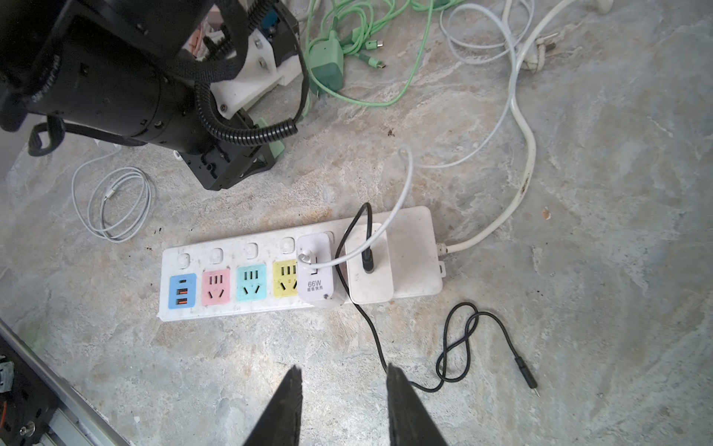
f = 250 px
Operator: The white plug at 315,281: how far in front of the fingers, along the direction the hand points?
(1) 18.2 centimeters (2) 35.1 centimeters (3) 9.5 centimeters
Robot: (3)
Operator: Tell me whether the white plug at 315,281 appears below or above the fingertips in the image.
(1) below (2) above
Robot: (2)
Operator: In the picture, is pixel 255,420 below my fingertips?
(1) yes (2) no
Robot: (1)
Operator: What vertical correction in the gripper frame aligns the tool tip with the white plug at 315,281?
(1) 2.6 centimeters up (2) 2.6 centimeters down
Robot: (2)
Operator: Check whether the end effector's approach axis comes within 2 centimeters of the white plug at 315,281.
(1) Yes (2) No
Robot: (2)
